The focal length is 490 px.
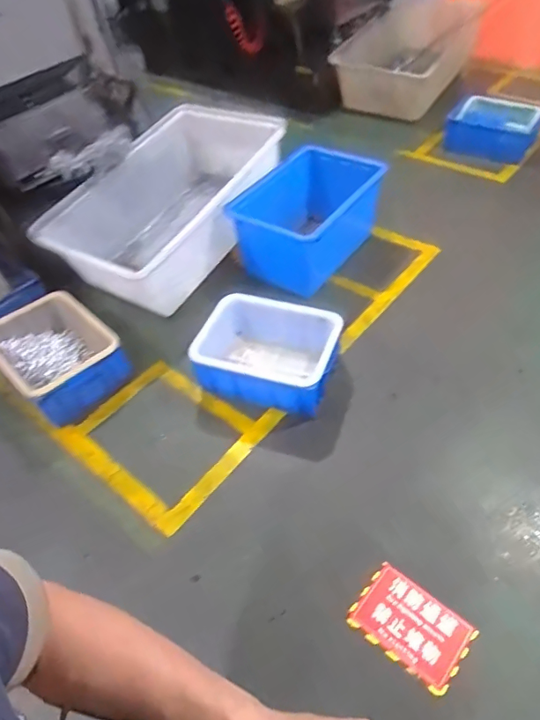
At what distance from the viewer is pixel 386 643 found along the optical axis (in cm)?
122.4

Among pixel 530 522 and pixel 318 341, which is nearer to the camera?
pixel 530 522

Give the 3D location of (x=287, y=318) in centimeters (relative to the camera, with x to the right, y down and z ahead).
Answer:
(6.7, -15.3, 182.0)

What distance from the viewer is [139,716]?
392 millimetres

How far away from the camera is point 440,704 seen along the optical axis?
1.128 m

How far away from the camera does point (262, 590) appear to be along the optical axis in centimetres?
132.2

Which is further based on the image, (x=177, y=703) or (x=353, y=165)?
(x=353, y=165)

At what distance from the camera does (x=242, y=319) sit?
72.21 inches

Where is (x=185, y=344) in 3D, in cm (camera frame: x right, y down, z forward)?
(-32.1, -5.7, 190.6)

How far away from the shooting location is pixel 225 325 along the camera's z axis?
1855 mm

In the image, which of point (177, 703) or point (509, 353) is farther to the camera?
point (509, 353)

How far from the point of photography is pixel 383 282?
228.3cm

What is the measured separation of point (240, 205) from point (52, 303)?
2.798ft

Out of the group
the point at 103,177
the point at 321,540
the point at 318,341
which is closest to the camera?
the point at 321,540

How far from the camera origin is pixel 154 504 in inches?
61.35

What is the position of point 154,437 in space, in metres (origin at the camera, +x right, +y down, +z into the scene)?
(-0.393, 0.266, 1.694)

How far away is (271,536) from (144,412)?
2.117 feet

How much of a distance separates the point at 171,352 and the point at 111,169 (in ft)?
2.917

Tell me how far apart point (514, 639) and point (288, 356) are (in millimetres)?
1154

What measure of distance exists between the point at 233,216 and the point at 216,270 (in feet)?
1.274

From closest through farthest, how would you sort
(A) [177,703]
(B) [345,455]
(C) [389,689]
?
(A) [177,703] < (C) [389,689] < (B) [345,455]

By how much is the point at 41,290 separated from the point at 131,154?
718 mm

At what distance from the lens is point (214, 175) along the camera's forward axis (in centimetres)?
249.5
